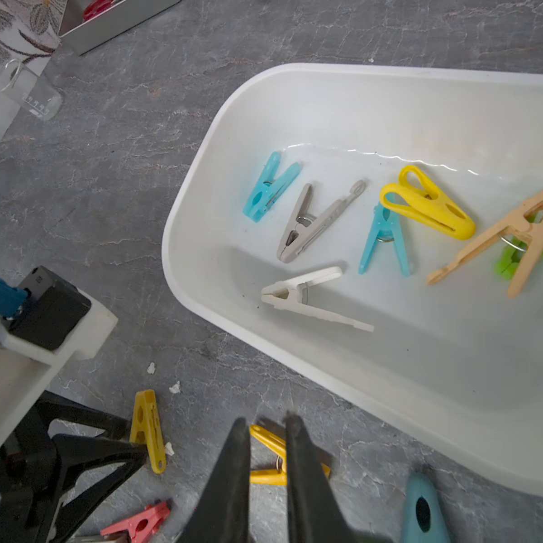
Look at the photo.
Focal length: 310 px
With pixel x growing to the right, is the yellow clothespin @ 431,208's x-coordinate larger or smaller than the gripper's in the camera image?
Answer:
larger
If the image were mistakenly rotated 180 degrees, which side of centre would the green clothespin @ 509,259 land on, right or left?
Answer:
left
